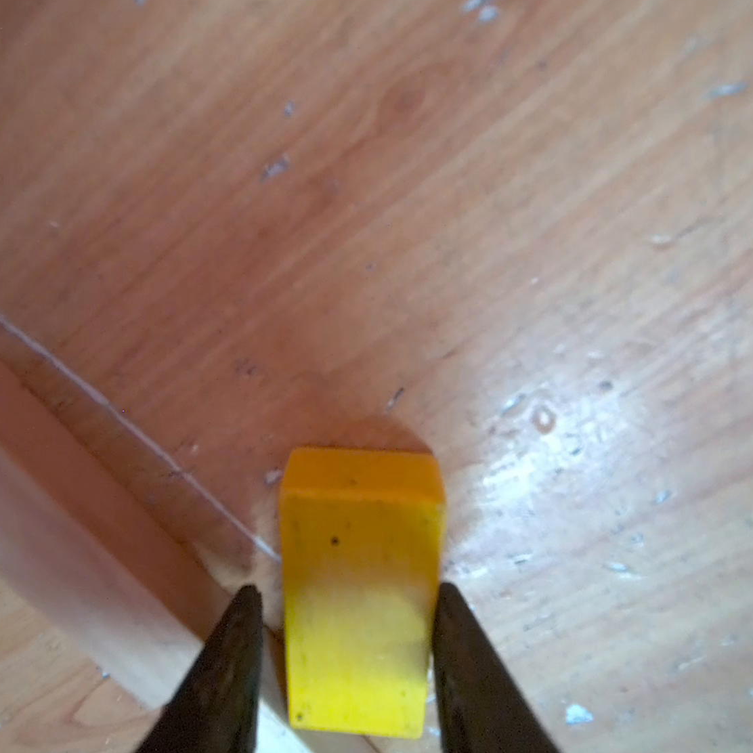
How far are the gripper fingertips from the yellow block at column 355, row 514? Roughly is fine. approx. 1 in
